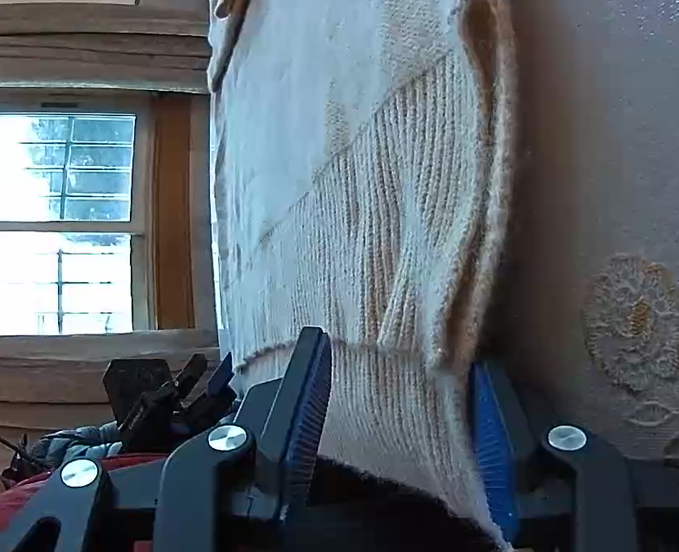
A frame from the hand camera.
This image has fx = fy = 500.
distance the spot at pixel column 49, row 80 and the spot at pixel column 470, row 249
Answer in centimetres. ~221 cm
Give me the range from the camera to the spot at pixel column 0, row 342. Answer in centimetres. Its depth is about 158 cm.
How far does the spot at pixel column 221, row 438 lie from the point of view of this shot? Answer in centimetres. About 8 cm.
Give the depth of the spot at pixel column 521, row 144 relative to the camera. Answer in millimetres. It's roughly 104 mm from the lens.
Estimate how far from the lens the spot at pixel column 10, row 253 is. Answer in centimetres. Somewhere near 197 cm.
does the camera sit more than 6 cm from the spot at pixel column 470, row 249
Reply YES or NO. YES
